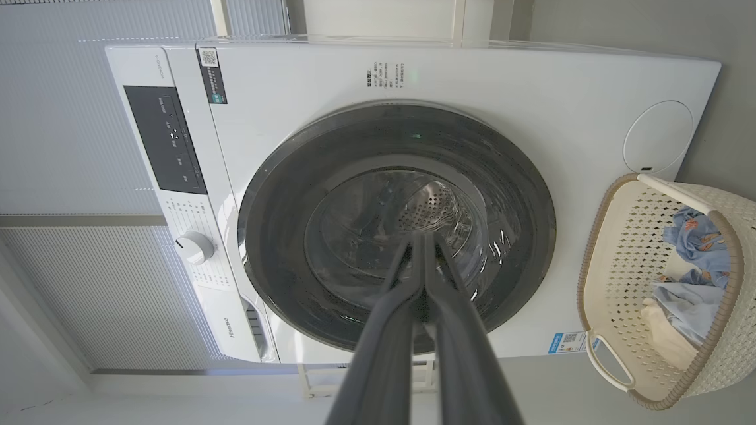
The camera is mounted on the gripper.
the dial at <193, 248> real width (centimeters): 5.4
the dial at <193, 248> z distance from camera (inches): 19.6
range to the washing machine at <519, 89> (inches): 16.4
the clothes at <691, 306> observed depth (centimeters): 40.6
